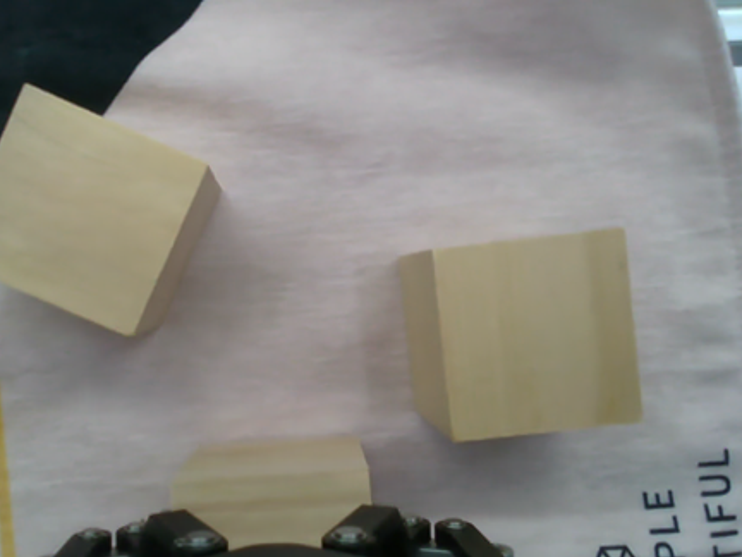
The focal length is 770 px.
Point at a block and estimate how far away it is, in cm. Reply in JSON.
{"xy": [95, 198], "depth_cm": 23.5}
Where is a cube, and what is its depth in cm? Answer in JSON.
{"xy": [273, 490], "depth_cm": 21.5}
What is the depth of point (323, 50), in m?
0.291
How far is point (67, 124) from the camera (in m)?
0.235
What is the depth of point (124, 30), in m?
0.290
